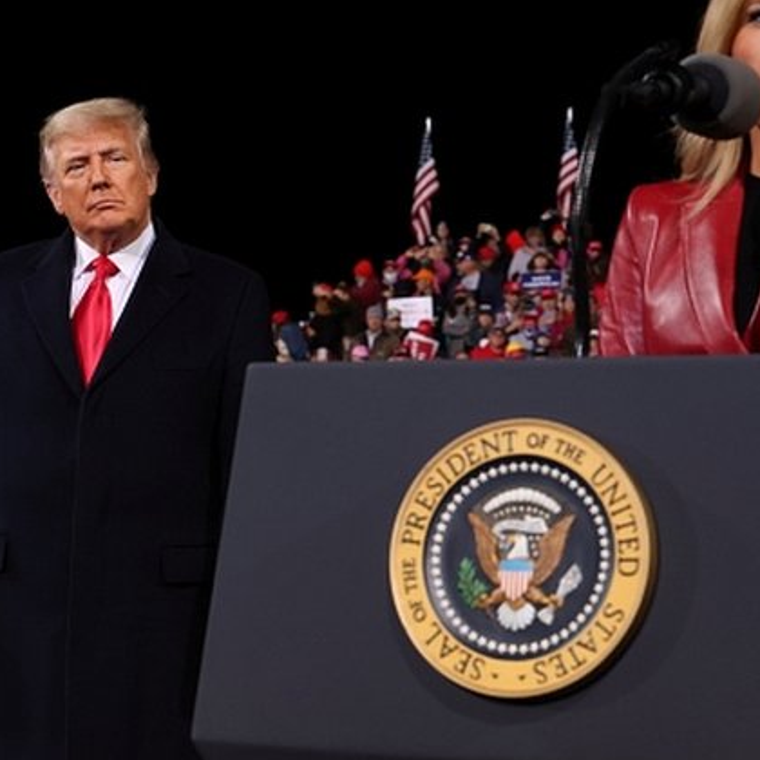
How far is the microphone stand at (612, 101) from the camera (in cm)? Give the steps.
Edges: (670, 47), (568, 342)
Real size ≈ 27.3 cm
Size in the image = √((670 - 568)² + (342 - 47)²) = 312 px
Focal length ≈ 2150 px
Distance from the camera = focal length · real size / size in the image = 2150 · 27.3 / 312 = 188.1 cm
